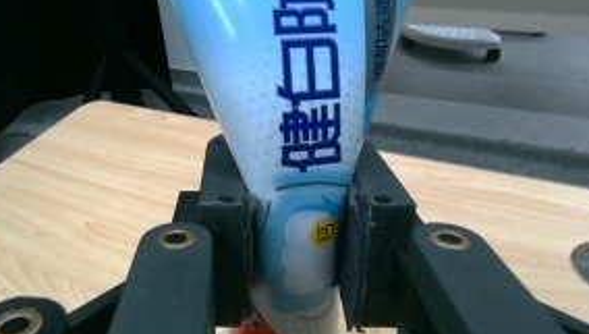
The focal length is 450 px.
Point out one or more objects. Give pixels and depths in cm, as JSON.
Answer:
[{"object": "toothpaste tube", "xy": [295, 98], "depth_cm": 7.5}]

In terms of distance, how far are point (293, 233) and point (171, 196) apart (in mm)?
343

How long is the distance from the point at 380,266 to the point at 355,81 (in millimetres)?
32

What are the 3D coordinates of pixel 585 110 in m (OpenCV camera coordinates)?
(0.940, -0.186, 1.556)

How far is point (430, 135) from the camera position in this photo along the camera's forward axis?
1500mm

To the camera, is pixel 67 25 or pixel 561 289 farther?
pixel 67 25

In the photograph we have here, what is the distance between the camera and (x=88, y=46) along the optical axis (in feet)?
4.71

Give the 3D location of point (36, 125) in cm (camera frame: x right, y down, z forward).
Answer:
(-87.7, -13.9, 143.9)

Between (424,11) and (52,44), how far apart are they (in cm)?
117.0

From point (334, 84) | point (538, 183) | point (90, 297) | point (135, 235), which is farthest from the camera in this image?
point (538, 183)

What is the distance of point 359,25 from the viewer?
7.4cm

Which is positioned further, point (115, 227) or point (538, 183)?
point (538, 183)

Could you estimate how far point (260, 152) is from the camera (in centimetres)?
7.8

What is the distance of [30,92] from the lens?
1.33 meters

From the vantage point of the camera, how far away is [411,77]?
5.936 feet

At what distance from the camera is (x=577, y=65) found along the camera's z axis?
1804 mm

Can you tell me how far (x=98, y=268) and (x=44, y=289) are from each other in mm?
41

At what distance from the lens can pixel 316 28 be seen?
7.2cm
